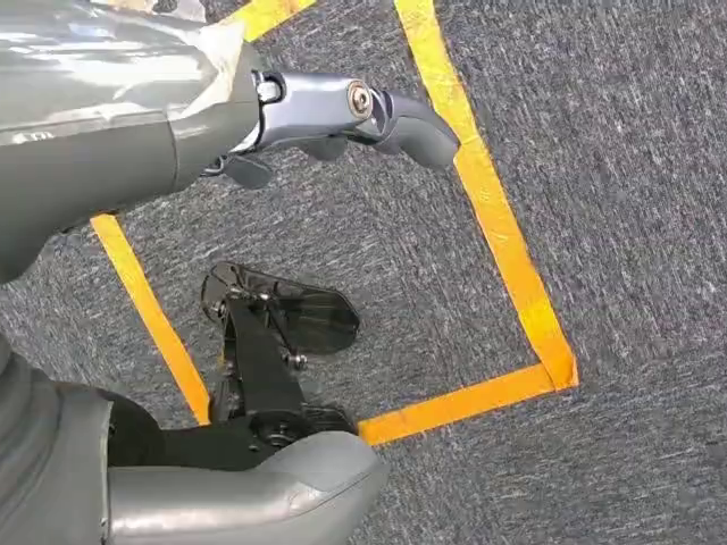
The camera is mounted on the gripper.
[request] At what distance from the camera does the spot at pixel (616, 377) appear?
[reply] 247 mm
[request] I'm checking: the yellow tape square at (490, 216) further than 500 mm from the camera? (yes/no)
[reply] No
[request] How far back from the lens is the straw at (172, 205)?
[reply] I don't see any straw in this image.
